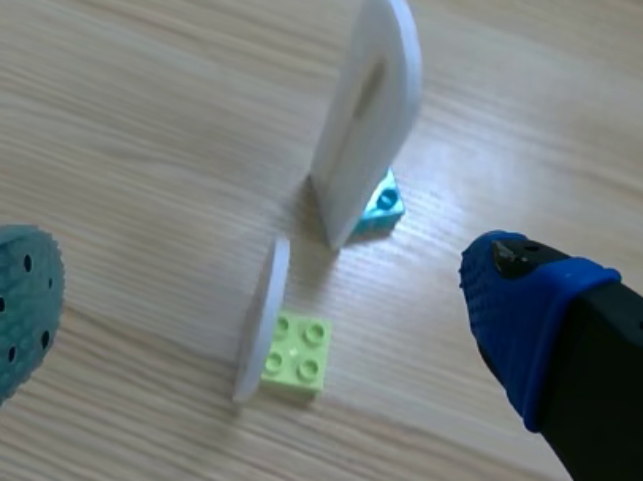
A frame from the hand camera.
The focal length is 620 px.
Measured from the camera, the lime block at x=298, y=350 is 29.6 centimetres away.
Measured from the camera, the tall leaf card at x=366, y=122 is 25.2 centimetres away.
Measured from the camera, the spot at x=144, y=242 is 31.4 centimetres away.
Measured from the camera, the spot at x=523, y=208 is 35.3 centimetres away.
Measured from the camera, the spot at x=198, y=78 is 35.2 centimetres away.
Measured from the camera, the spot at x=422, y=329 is 31.9 centimetres away.
